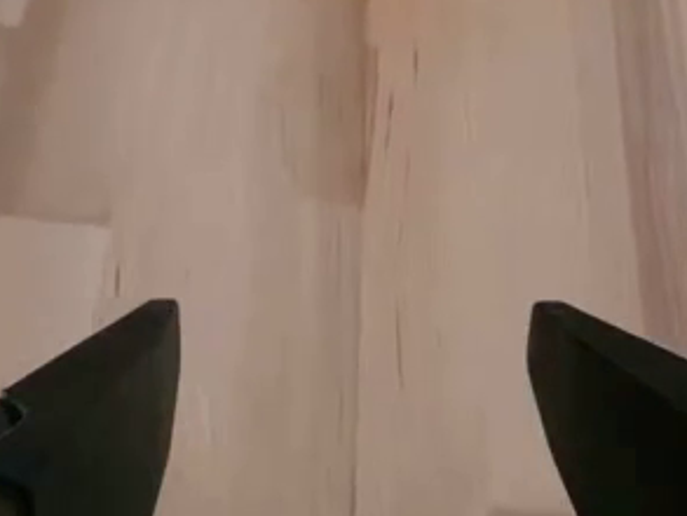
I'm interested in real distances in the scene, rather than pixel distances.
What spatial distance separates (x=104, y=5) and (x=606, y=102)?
0.216 metres

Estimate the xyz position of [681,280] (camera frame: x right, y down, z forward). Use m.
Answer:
(0.133, 0.008, 0.311)

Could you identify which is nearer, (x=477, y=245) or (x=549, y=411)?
(x=549, y=411)

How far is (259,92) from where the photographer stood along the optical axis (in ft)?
0.976

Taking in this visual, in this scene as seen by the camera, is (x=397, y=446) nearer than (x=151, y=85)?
Yes

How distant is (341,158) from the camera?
29.6 centimetres

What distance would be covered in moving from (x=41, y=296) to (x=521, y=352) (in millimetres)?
173

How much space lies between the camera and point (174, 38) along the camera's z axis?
297 millimetres

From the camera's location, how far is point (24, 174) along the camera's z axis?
0.267m

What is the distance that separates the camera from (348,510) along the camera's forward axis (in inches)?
10.05

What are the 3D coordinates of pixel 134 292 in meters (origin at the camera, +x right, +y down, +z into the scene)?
(-0.073, 0.012, 0.262)

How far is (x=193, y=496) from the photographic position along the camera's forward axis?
246mm

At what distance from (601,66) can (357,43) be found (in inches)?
4.36

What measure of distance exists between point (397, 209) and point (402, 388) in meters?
0.068

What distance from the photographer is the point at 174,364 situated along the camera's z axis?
0.328 ft

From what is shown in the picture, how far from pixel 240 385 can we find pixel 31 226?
93 millimetres

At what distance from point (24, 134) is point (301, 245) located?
4.34 inches

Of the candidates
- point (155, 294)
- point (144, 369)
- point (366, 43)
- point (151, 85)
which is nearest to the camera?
point (144, 369)

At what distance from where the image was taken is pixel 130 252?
0.873 feet

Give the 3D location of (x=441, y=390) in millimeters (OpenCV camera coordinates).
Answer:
(34, 46, 275)

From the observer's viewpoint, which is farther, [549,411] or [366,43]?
[366,43]

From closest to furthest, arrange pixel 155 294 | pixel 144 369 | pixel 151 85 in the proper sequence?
pixel 144 369
pixel 155 294
pixel 151 85

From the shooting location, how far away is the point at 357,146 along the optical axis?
0.981 ft
